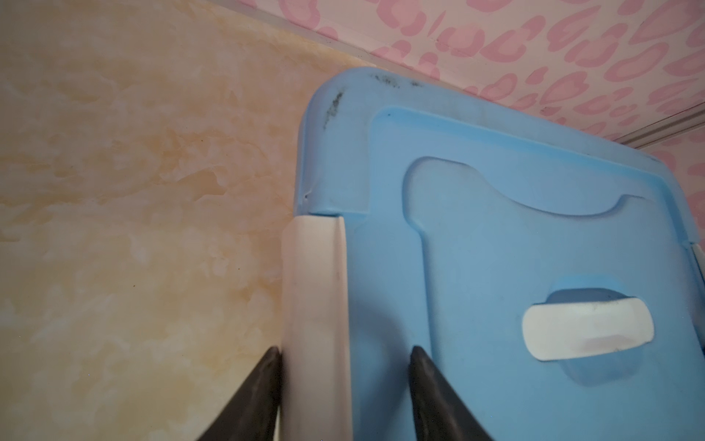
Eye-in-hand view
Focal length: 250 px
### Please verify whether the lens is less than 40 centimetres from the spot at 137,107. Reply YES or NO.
YES

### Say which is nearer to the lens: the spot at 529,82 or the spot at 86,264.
The spot at 86,264

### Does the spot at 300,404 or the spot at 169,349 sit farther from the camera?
The spot at 169,349

